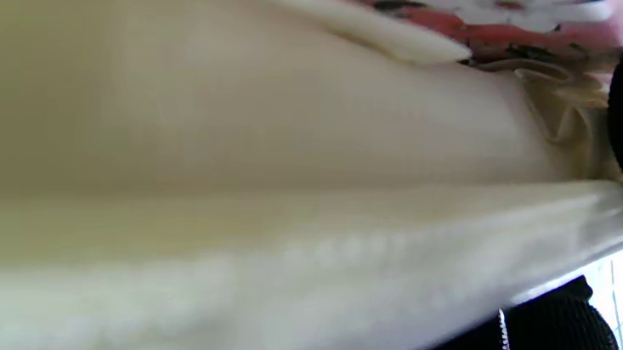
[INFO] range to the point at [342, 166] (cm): 6.7
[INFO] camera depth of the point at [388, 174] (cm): 7.0
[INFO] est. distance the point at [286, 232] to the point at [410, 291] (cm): 1.9
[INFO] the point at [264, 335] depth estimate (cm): 5.7
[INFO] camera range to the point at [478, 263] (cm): 6.6
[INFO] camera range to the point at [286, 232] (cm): 5.7
